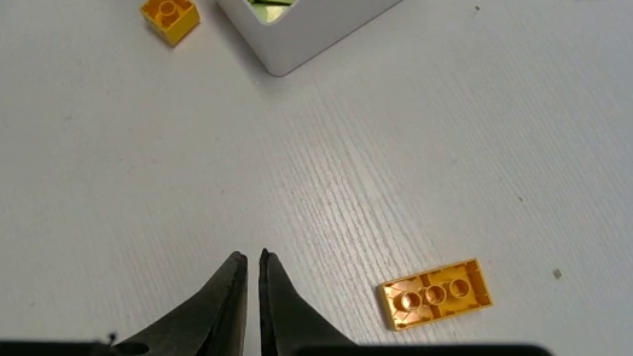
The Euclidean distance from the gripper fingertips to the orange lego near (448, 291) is 20.1 cm.
